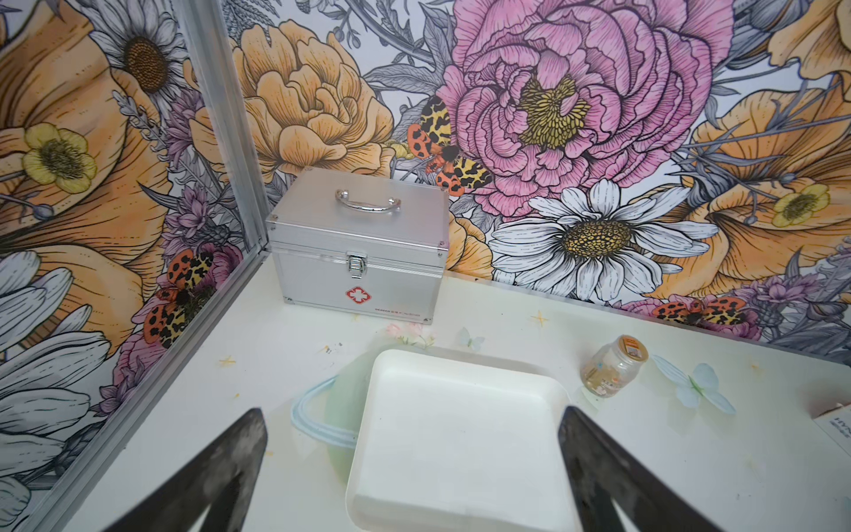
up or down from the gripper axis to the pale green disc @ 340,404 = Down.
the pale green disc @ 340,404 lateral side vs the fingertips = Left.
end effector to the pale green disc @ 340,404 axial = 21.3 centimeters.
